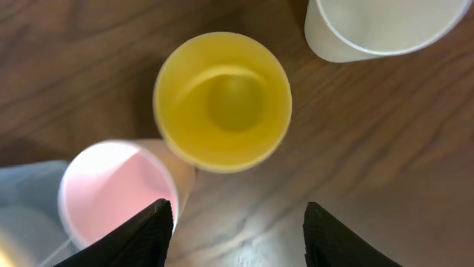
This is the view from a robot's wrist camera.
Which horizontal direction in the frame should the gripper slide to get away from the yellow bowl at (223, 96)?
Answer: Right
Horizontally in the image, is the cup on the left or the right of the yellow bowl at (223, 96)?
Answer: Right
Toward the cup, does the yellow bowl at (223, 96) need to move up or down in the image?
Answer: Up
